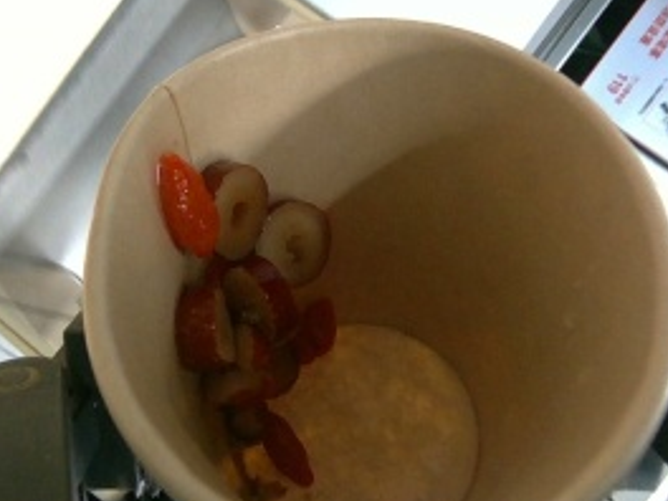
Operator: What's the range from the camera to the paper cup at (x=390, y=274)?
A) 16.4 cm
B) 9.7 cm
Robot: A)
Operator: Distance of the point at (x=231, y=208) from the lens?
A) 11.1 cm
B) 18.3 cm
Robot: A)
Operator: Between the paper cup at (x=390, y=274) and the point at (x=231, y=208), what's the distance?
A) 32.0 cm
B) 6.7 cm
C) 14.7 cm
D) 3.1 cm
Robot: B)
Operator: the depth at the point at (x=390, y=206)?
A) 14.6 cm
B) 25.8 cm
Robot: A)
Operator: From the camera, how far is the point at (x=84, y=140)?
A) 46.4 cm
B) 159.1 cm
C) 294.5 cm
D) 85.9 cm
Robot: B)
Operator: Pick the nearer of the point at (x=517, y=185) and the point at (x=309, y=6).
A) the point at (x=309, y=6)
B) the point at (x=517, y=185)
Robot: B)
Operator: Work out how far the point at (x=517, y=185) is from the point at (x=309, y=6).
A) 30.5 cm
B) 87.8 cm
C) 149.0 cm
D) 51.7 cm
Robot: C)
